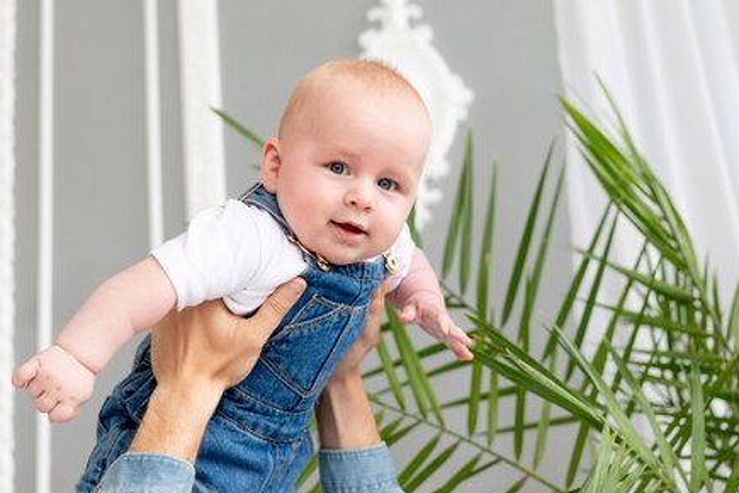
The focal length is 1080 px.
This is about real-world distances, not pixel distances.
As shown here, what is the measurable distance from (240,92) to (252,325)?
1599 millimetres

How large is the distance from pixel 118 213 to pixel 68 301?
0.22 m

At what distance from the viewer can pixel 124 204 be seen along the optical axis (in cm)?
239

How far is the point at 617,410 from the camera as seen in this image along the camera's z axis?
106cm

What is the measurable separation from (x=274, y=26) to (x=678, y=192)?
101cm

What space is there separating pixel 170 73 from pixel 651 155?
3.59 ft

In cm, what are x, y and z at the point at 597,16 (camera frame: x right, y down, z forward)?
(49, -49, 231)

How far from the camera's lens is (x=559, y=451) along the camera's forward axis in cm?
233

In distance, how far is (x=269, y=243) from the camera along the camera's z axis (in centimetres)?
95

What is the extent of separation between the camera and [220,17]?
2.52 metres

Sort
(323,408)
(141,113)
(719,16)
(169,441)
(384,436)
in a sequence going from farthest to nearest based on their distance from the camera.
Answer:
(141,113) → (719,16) → (384,436) → (323,408) → (169,441)

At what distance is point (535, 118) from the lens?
2.51m

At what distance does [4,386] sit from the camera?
2252mm

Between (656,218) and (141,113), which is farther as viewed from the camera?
(141,113)

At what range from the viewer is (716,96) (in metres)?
2.06

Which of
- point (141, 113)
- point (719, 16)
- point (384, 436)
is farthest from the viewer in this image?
point (141, 113)

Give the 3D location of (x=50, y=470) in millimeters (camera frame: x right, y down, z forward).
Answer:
(-671, 470, 2245)

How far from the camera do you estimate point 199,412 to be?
0.91 metres

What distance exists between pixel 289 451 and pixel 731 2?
4.74 feet

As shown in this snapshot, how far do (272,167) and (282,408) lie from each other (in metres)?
0.22

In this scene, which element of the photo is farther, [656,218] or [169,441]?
[656,218]

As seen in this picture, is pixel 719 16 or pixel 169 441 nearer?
pixel 169 441

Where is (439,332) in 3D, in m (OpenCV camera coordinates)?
(0.07, 0.08, 1.02)
